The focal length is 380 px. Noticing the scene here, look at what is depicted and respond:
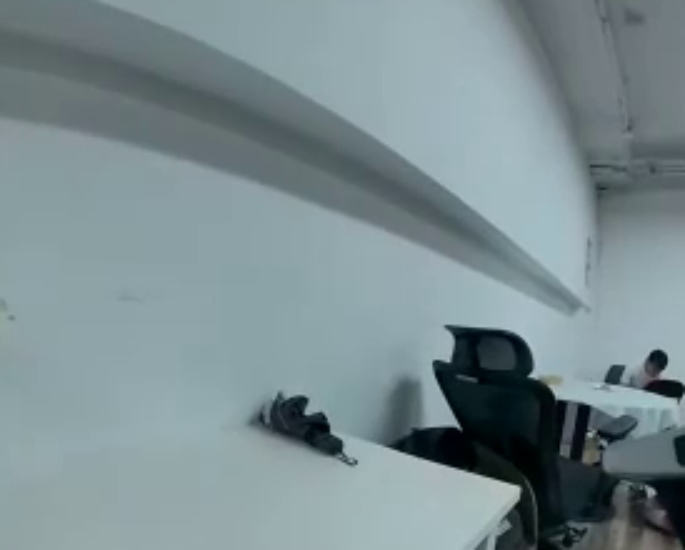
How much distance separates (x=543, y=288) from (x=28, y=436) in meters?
3.031

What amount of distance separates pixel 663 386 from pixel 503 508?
3324 millimetres

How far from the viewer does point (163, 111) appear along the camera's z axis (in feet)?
2.398

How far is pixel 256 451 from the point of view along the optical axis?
2.147 ft

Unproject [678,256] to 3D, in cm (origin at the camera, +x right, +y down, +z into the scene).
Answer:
(376.1, -45.2, 345.4)

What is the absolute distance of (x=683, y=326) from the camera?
10.617 ft

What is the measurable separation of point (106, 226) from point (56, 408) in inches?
12.75

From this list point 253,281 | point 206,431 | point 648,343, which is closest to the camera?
point 206,431

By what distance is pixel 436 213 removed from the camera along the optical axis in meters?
1.470

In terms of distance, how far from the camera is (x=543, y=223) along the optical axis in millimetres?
2148

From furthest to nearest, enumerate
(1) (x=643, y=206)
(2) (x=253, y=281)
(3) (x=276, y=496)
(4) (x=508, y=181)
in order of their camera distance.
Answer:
(1) (x=643, y=206) → (4) (x=508, y=181) → (2) (x=253, y=281) → (3) (x=276, y=496)

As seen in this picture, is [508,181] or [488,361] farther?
[508,181]

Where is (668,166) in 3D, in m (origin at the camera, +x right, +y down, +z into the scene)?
(3.423, -1.405, 3.351)

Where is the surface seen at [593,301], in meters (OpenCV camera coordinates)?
(2.916, 0.173, 3.901)

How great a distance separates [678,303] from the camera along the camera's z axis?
10.931ft

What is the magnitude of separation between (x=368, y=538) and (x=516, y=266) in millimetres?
2133

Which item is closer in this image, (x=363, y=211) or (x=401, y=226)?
(x=363, y=211)

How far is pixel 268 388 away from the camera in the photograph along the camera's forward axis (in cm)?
86.6

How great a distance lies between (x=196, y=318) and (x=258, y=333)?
0.159 m

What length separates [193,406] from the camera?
2.370 feet

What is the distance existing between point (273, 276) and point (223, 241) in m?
0.148

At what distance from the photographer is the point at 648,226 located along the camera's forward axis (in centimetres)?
373.9

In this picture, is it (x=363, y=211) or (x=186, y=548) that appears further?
(x=363, y=211)
